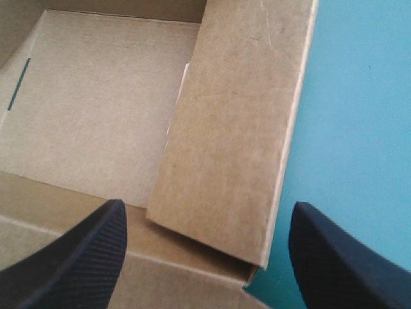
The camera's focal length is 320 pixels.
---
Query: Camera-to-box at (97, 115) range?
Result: About 0.310m
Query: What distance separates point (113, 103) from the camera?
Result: About 0.309m
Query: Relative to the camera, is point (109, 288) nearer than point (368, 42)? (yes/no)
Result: Yes
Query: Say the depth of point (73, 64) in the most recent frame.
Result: About 0.331m
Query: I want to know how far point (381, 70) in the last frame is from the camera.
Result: About 0.266m
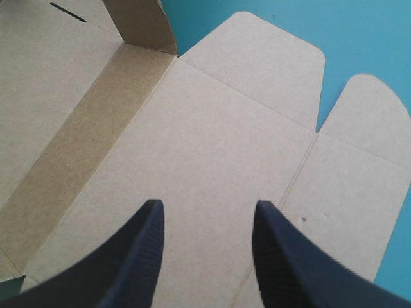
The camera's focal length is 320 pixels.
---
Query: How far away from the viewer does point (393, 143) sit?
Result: About 0.349m
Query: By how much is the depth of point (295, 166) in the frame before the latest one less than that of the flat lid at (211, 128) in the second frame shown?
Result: 0.113m
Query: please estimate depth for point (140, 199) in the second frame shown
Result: About 0.347m
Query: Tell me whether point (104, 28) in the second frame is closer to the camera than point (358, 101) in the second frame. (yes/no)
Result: No
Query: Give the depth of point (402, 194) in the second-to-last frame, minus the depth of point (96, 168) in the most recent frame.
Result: -0.132m
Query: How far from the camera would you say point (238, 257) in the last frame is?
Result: About 0.312m
